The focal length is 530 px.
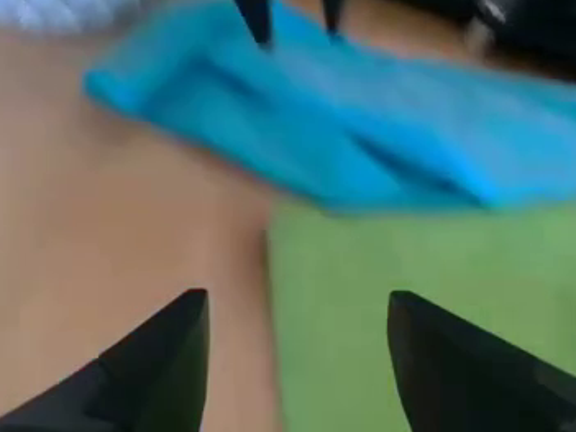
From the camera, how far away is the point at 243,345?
7.34 inches

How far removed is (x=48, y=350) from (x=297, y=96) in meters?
0.143

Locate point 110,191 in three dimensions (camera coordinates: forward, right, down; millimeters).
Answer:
(208, -70, -10)

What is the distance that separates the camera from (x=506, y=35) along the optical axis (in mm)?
294

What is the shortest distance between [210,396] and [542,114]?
201 mm

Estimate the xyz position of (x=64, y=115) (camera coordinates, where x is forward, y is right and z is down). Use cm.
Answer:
(22.3, -9.5, -4.2)

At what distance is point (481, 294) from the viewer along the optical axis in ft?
0.694

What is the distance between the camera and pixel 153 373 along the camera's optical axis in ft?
0.222

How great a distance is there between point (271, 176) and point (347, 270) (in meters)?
0.050

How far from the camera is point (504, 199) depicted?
235mm

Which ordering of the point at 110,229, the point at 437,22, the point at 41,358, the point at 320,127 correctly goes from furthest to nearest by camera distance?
1. the point at 437,22
2. the point at 320,127
3. the point at 110,229
4. the point at 41,358

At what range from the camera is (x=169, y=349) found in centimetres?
7.6

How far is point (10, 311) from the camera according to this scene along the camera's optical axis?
17.4cm

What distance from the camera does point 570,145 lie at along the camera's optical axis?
10.05 inches

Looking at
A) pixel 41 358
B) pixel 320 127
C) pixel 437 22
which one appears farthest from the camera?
pixel 437 22

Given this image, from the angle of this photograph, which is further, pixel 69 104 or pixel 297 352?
pixel 69 104

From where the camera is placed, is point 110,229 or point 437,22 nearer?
point 110,229

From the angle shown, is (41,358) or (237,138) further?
(237,138)

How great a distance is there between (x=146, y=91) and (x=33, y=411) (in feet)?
0.601

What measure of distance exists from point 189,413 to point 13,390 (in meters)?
0.108

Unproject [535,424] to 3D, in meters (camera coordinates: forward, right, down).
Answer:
(0.062, 0.028, 0.024)

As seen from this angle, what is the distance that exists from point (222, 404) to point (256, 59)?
5.79 inches

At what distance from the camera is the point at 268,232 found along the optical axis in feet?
0.699
